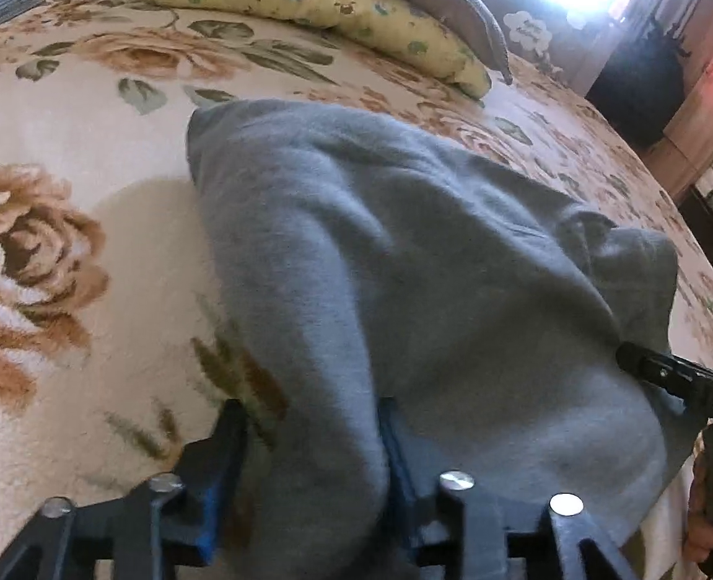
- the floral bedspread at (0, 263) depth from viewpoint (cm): 11.2
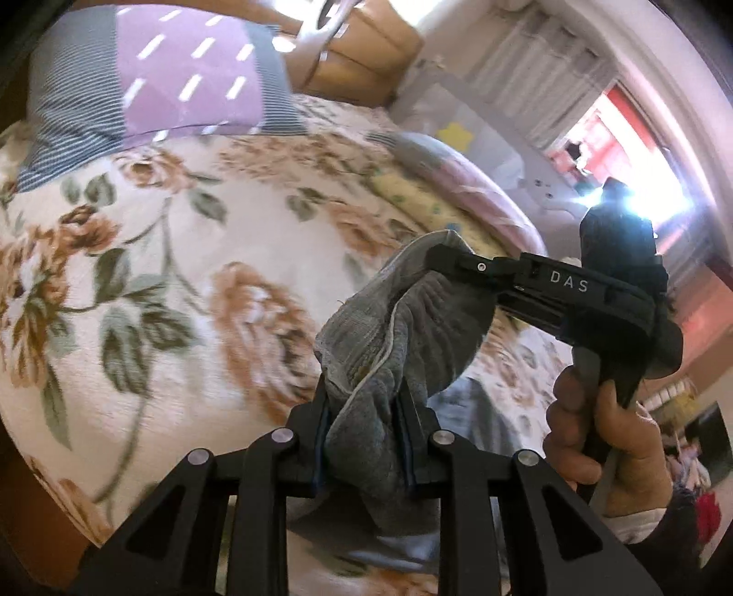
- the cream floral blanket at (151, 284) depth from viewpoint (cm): 19.8
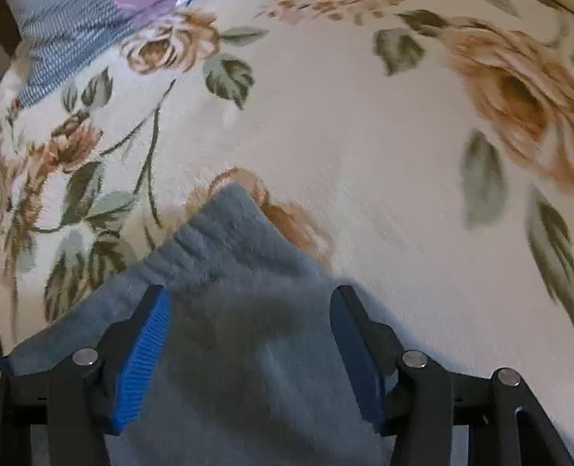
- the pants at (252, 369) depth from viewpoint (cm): 13.8
